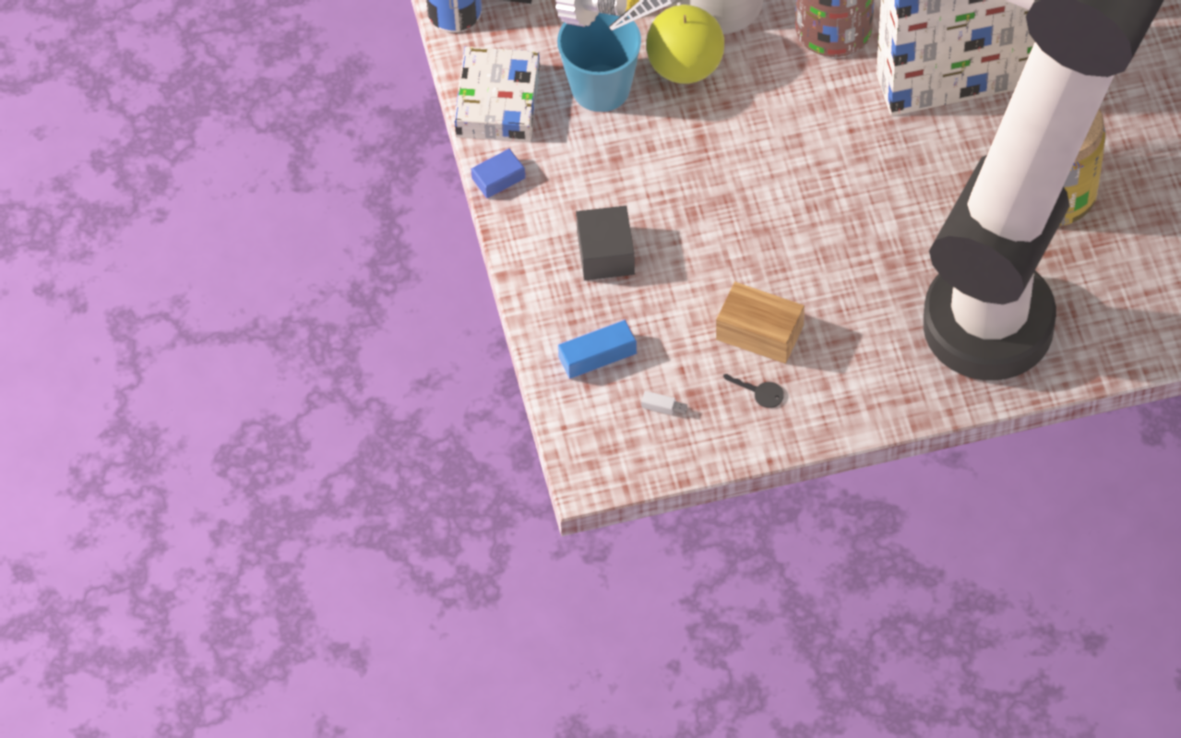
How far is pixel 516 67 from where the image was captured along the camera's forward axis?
374.1cm

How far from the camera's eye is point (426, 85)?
4768mm

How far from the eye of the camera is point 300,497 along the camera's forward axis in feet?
14.669

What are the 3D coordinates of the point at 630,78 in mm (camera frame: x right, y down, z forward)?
(38, -274, 3718)

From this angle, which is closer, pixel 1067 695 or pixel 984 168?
pixel 984 168

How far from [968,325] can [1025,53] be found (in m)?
0.302

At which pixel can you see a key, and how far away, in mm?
(761, 391), 3577 mm

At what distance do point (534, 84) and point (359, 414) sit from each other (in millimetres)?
884

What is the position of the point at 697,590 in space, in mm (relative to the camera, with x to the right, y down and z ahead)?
(120, 248, 4396)

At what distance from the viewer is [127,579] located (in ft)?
14.505

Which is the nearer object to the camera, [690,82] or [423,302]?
[690,82]

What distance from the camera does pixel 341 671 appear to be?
4354mm

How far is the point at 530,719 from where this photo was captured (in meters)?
4.318

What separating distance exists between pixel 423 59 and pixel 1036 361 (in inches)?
55.30

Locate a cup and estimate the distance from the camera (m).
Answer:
[600,61], 3.767 m

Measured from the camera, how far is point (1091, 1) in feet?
10.071

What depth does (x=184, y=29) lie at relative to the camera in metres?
4.821

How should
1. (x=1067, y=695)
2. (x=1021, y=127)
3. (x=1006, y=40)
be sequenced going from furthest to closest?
(x=1067, y=695)
(x=1006, y=40)
(x=1021, y=127)

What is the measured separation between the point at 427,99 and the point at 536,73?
1029 millimetres
